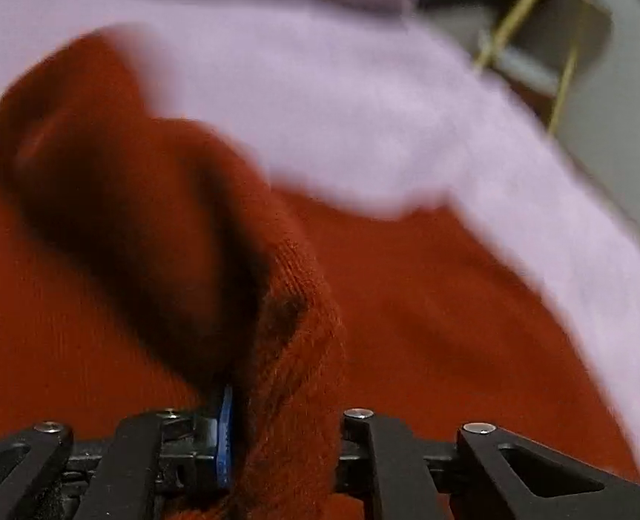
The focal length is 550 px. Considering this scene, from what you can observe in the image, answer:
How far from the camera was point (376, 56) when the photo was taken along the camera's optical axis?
64.2 cm

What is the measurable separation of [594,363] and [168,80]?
0.399 meters

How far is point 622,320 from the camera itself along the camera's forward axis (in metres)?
0.417

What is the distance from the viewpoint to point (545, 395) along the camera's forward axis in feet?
0.970

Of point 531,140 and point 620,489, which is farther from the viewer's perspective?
point 531,140

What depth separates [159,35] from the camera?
497 mm

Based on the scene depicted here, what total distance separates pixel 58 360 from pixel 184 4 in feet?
1.728

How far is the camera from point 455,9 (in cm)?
211.4

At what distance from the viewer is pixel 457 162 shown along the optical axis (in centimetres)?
50.1

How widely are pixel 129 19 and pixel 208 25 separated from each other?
8.8 cm

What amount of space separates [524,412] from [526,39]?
7.346 ft

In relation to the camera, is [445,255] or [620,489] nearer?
[620,489]

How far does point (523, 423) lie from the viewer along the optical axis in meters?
0.275

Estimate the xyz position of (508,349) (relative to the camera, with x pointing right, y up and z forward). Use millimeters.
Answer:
(112, -52, 312)

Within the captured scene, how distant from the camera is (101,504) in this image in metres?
0.068

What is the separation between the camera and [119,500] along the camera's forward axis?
70mm

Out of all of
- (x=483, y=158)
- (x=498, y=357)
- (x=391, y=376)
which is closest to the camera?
(x=391, y=376)

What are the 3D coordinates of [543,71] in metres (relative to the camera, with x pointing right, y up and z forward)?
(0.908, 0.739, 1.995)

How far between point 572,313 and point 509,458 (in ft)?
1.130

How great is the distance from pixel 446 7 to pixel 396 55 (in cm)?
172.5

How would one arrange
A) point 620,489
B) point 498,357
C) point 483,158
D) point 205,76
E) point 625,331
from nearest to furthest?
point 620,489 < point 498,357 < point 625,331 < point 205,76 < point 483,158

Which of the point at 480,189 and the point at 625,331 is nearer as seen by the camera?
the point at 625,331

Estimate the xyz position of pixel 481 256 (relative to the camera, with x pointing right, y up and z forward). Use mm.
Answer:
(109, 2, 362)
